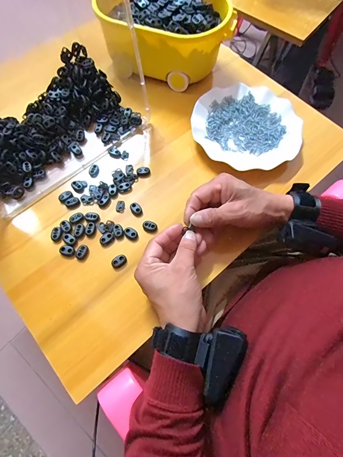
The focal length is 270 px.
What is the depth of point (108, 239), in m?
0.39
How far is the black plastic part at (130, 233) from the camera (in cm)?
39.3
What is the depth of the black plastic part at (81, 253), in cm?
38.1
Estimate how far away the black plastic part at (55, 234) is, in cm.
39.0
